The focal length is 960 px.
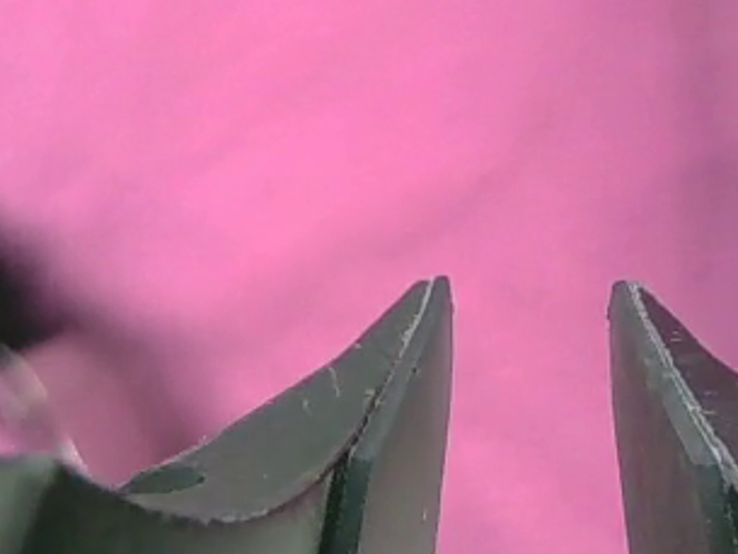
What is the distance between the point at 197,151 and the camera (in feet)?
1.035

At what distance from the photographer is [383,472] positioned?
0.087 metres

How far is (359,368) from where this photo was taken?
0.352ft

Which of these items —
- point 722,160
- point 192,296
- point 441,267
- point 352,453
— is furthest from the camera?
point 192,296

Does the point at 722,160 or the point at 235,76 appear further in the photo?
the point at 235,76

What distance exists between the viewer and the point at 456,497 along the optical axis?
299 mm

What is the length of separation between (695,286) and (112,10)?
0.677ft

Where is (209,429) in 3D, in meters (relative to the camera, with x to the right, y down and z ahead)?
(-0.056, 0.054, 0.366)

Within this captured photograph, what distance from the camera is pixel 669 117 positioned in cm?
20.9

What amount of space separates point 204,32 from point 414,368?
0.213 metres

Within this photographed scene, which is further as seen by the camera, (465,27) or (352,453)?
(465,27)

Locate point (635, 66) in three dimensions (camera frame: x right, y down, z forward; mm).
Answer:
(61, -48, 210)

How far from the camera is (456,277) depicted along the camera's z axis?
266mm

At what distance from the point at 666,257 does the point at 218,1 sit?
153mm

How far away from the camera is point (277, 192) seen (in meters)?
0.299

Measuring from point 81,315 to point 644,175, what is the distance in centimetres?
24.7

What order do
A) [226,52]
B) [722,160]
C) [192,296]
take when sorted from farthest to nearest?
[192,296], [226,52], [722,160]

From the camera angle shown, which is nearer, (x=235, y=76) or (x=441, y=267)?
(x=441, y=267)

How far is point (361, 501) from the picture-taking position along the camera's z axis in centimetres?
7.7

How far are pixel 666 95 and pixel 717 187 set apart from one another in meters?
0.024

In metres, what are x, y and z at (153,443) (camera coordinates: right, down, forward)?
(-0.077, 0.060, 0.375)

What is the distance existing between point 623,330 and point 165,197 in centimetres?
23.6

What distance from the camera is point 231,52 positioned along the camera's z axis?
0.290 meters
